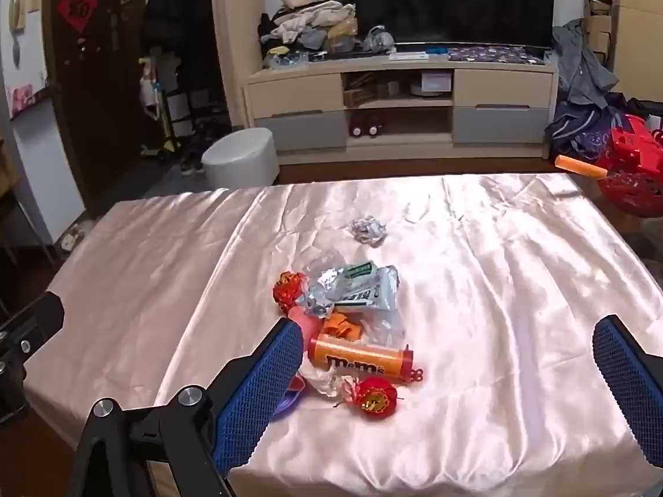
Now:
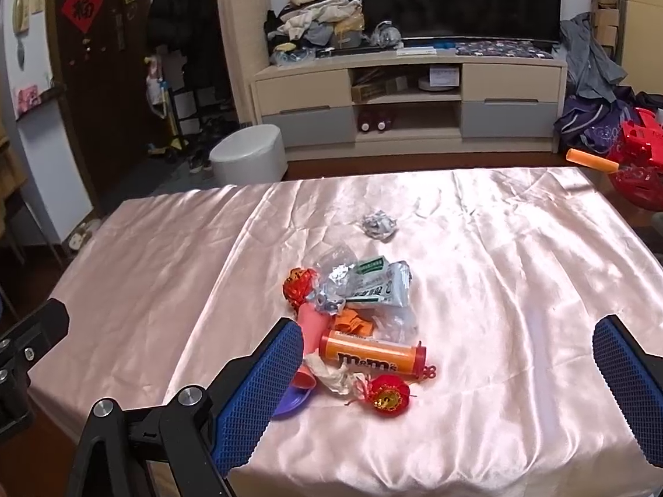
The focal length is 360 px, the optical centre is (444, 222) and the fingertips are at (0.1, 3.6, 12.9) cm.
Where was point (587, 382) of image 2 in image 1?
[573, 385]
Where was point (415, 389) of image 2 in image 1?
[402, 392]
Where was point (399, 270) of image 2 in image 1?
[387, 274]
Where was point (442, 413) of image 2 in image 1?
[429, 415]
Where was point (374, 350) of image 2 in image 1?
[362, 353]
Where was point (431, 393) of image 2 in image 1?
[419, 396]
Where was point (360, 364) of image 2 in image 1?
[348, 367]
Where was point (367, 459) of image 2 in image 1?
[354, 461]
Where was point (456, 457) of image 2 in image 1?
[443, 459]
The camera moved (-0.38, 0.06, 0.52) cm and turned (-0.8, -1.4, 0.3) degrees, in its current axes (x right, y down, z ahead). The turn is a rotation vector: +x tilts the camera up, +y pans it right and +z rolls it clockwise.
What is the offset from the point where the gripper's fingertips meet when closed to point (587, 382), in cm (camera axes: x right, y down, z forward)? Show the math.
Same point in image 1: (573, 385)
Lens distortion: too large to triangulate
Depth by eye: about 30.2 cm
Right of the camera: about 13.8 cm
Down from the camera: about 15.3 cm
Offset = (right, down, depth) - fingertips = (13.8, 15.3, 30.2) - (0.1, 3.6, 12.9) = (13.7, 11.7, 17.3) cm
Between the fingers? no
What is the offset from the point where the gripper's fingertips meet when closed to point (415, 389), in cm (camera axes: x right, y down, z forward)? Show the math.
Same point in image 1: (402, 392)
Lens distortion: too large to triangulate
Depth by eye: about 30.7 cm
Right of the camera: about -2.7 cm
Down from the camera: about 15.4 cm
Offset = (right, down, depth) - fingertips = (-2.7, 15.4, 30.7) - (0.1, 3.6, 12.9) = (-2.8, 11.8, 17.8) cm
Between the fingers? no
